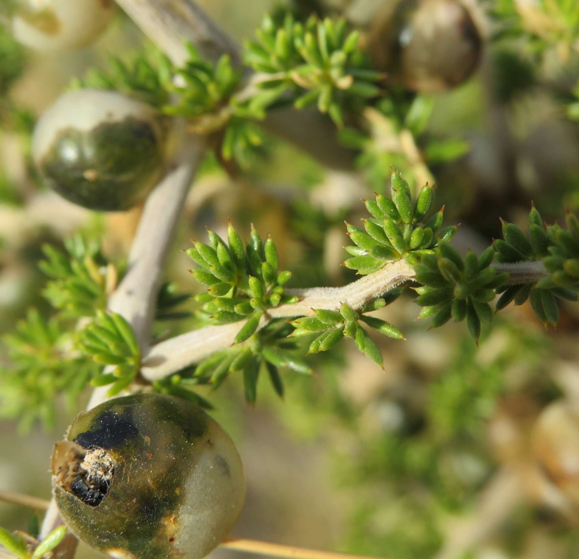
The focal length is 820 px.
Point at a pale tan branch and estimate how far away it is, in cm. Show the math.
Pixel: (308, 300)
Opposite edges: (143, 360), (540, 262)
Apparent size = sqrt((540 - 143)^2 + (360 - 262)^2) = 409 px
Physical size: about 1.9 cm
Distance = focal length * physical size / apparent size = 820 * 1.9 / 409 = 3.8 cm
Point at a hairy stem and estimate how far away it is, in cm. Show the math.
Pixel: (141, 280)
Opposite edges: (54, 558), (190, 139)
Apparent size = sqrt((190 - 54)^2 + (558 - 139)^2) = 441 px
Physical size: about 2.4 cm
Distance = focal length * physical size / apparent size = 820 * 2.4 / 441 = 4.5 cm
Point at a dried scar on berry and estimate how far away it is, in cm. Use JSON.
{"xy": [82, 471], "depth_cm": 3.6}
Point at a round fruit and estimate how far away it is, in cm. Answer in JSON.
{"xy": [99, 149], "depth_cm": 4.4}
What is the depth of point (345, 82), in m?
0.046
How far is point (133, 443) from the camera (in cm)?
3.6
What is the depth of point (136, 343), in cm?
4.1
